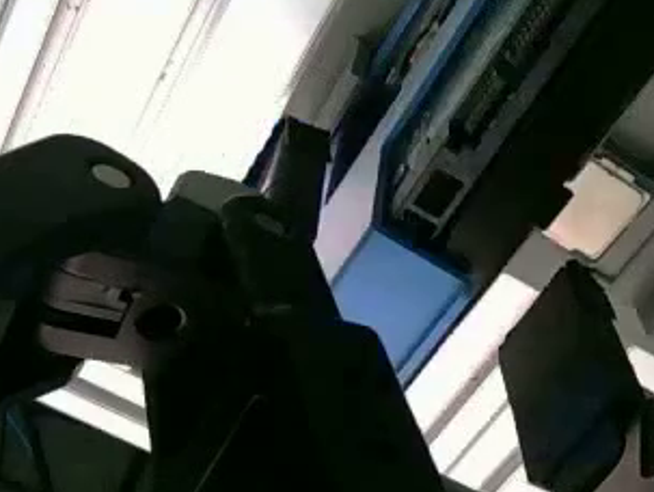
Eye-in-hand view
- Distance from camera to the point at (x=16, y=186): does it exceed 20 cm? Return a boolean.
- False
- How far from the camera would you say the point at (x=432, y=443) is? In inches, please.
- 15.5 in.
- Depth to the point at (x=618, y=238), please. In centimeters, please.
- 26.3 cm.
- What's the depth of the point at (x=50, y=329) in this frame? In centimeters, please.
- 10.0 cm.
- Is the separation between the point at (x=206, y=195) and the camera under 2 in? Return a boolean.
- False
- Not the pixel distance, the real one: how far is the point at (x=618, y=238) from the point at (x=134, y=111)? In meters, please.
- 0.182 m.
